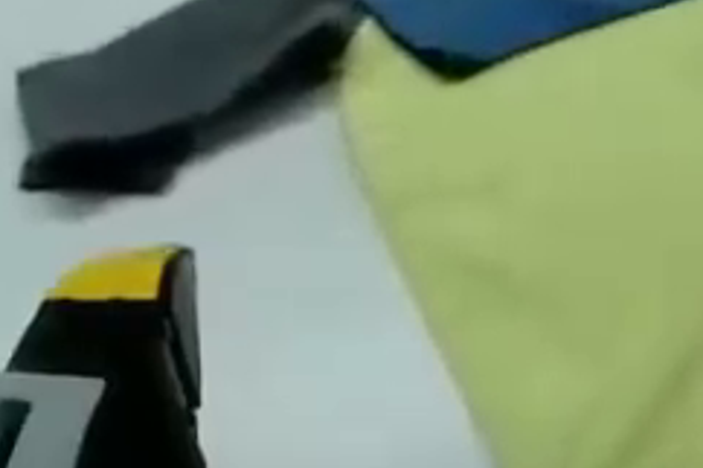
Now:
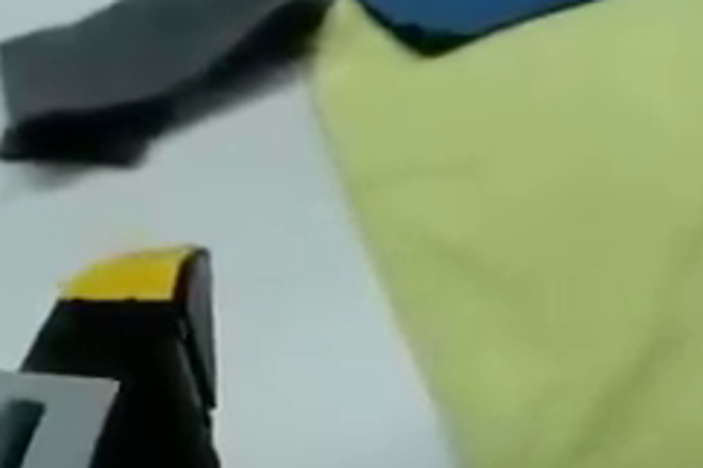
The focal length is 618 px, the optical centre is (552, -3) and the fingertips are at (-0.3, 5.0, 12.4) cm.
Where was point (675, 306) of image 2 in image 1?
out of view
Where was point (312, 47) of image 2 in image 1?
[337, 73]
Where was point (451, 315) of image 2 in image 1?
[487, 333]
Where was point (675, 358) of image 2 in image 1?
out of view
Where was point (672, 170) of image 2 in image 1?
[698, 185]
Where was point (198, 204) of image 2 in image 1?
[227, 229]
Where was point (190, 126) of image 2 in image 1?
[216, 153]
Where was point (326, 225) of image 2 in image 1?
[358, 248]
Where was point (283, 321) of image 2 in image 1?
[316, 342]
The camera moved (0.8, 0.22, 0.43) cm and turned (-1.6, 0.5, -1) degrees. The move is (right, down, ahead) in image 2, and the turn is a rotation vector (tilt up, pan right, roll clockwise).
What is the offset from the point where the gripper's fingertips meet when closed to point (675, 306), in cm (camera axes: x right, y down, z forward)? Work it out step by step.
Match in image 1: out of view, so can't triangulate
Estimated depth ≈ 18.9 cm
Right of the camera ≈ 4.2 cm
Down from the camera ≈ 10.6 cm
From the fingertips = (right, down, depth) − fingertips = (4.2, 10.6, 18.9) − (-0.3, 5.0, 12.4) = (4.5, 5.6, 6.5) cm
Between the fingers? no
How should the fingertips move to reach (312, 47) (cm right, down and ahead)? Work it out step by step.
Match in image 1: (337, 73)
Lens distortion: too large to triangulate
Estimated depth ≈ 29.1 cm
Right of the camera ≈ -12.0 cm
Down from the camera ≈ 2.5 cm
From the fingertips = (right, down, depth) − fingertips = (-12.0, 2.5, 29.1) − (-0.3, 5.0, 12.4) = (-11.7, -2.5, 16.7) cm
Between the fingers? no
